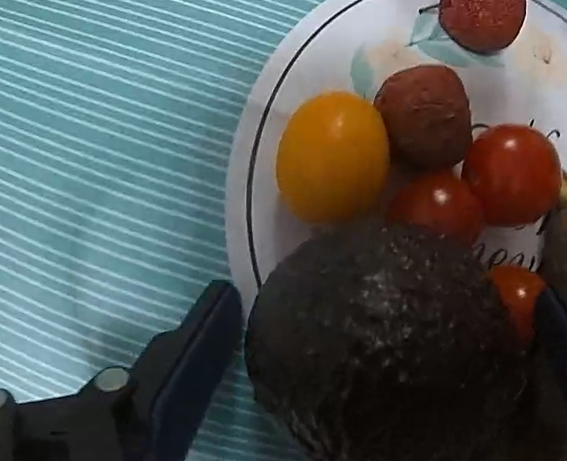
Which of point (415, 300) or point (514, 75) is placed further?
point (514, 75)

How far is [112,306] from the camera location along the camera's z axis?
126 millimetres

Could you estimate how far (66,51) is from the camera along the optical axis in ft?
0.434

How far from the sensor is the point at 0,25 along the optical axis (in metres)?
0.130

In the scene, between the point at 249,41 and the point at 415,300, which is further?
the point at 249,41

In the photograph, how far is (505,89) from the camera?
0.153m

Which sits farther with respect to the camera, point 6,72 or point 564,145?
point 564,145

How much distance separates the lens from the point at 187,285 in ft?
0.426

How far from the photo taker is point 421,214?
11.9cm

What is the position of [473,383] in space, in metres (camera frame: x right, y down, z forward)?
(0.035, 0.031, 0.080)

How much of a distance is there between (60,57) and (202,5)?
0.052 metres

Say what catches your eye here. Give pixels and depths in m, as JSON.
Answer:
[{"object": "avocado", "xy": [386, 357], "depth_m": 0.077}]

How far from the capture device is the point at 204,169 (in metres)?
0.135

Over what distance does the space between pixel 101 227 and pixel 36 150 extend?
33mm

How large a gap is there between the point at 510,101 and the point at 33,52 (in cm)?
17.4

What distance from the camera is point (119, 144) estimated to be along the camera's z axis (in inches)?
5.19

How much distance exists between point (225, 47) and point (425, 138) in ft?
0.232

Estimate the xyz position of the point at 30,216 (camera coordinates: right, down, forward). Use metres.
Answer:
(-0.078, -0.002, 0.125)
